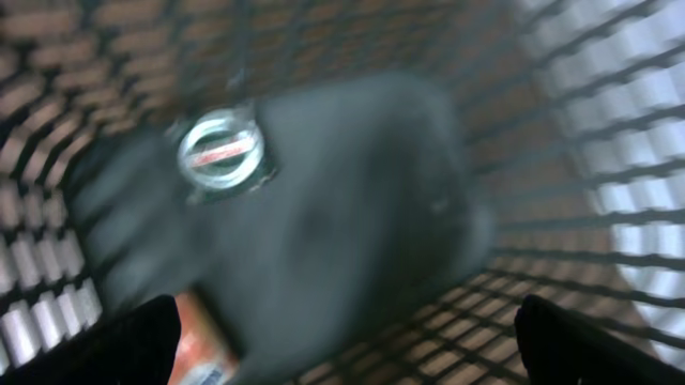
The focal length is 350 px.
further back: the surface at (605,176) or the surface at (174,322) ... surface at (605,176)
further back: the surface at (606,359) or the surface at (331,114) ... surface at (331,114)
further back: the surface at (604,230) or the surface at (390,141) ... surface at (390,141)
the surface at (339,214) z distance from camera (centimetres) ... 31.9
